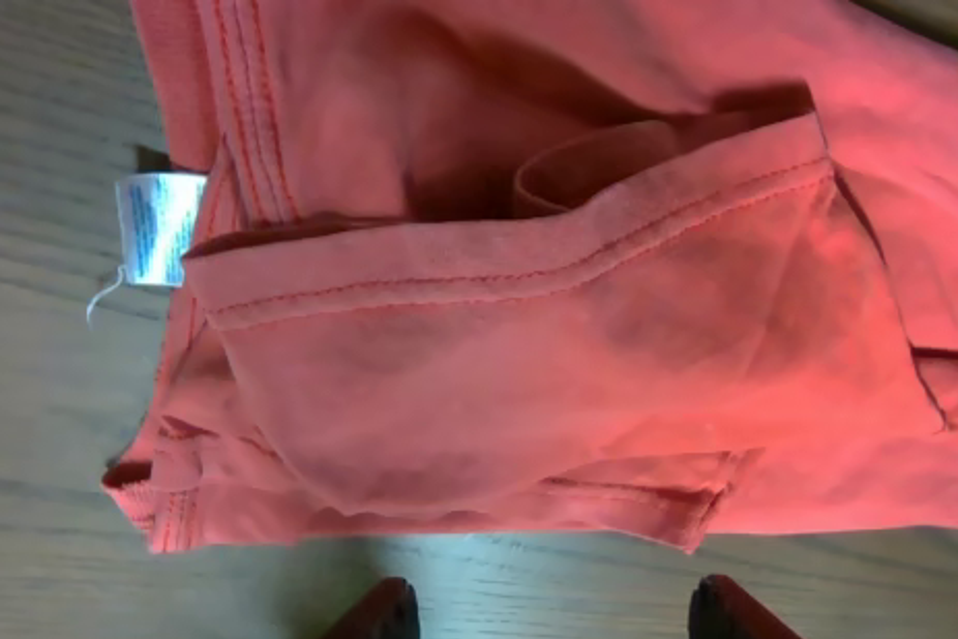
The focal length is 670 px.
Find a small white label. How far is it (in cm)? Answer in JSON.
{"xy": [158, 195], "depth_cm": 17.4}
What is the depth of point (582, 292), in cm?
17.8
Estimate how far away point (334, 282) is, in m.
0.170
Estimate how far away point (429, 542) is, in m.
0.260
